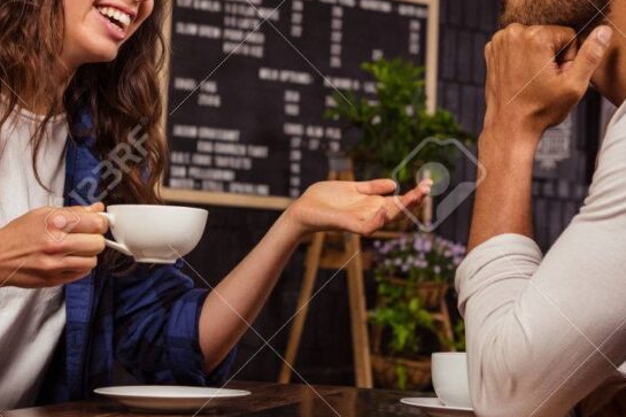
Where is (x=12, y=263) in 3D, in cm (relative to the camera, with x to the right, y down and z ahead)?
(-34, 6, 127)

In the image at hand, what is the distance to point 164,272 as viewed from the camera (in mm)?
1898

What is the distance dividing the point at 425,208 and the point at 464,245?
0.32 meters

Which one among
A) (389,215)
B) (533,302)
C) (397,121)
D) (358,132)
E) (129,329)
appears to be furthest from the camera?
(358,132)

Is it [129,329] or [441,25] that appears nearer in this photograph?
[129,329]

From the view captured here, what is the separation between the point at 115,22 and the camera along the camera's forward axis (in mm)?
1858

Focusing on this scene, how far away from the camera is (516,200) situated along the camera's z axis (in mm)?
1357

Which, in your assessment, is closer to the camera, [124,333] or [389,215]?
[389,215]

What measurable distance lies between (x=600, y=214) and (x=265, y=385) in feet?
2.49

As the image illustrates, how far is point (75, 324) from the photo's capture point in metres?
1.70

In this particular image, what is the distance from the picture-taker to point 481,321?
4.19 feet

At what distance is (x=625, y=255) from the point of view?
1188mm

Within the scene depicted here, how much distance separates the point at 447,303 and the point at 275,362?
0.90 meters

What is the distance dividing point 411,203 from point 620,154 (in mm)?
371

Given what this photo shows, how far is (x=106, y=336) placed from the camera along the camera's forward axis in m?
1.80

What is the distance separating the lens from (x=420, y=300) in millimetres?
4258

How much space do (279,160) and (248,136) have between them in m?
0.19

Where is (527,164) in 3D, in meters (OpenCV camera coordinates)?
(0.26, -0.05, 1.37)

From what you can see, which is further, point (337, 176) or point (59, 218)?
point (337, 176)

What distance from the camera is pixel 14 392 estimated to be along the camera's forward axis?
1680 millimetres

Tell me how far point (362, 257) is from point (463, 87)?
1.60 metres

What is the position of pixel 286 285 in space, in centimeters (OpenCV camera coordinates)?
(-12, 34, 496)

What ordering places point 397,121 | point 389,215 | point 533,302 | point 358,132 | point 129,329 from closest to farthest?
point 533,302 → point 389,215 → point 129,329 → point 397,121 → point 358,132
